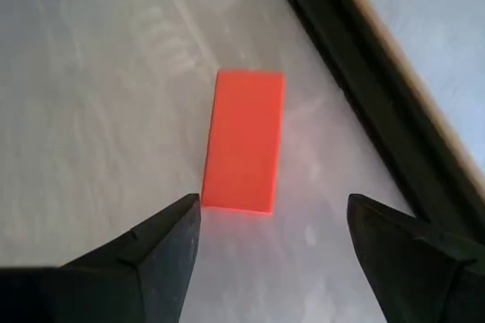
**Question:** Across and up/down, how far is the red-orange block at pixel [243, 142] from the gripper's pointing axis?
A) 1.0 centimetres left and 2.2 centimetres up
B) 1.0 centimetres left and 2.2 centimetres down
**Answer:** A

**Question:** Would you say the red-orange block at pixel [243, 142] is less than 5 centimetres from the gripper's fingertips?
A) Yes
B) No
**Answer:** A

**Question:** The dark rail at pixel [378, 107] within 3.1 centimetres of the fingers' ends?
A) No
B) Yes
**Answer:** A

